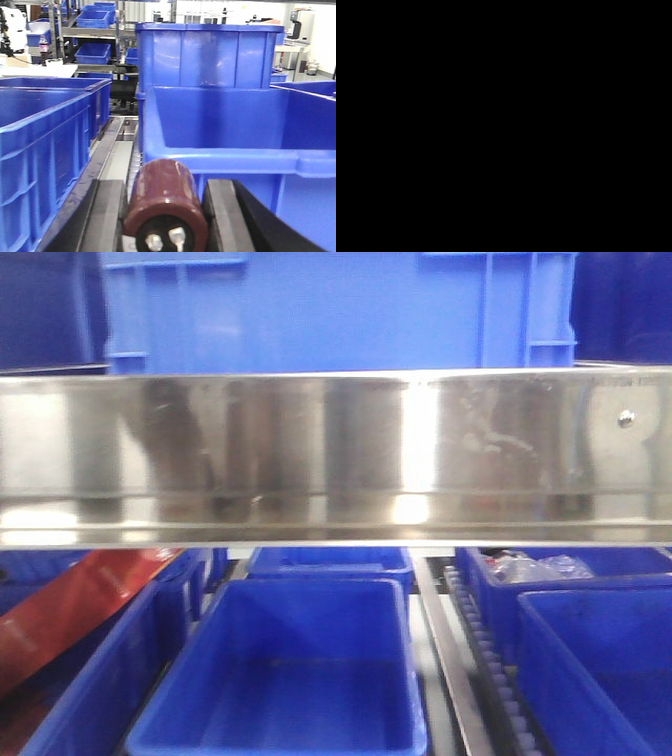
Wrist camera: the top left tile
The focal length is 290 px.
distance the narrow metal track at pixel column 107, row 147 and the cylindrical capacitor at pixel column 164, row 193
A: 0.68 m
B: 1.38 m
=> A
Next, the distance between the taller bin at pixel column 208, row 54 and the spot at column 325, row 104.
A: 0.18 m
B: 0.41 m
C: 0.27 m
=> C
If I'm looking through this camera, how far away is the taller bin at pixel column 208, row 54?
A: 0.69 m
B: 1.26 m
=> A
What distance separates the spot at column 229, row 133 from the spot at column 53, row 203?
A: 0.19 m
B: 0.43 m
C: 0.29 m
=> B
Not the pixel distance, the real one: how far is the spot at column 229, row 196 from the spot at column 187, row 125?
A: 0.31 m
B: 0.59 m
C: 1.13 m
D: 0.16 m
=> B
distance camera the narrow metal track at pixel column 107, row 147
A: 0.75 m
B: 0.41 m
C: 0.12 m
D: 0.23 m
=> A
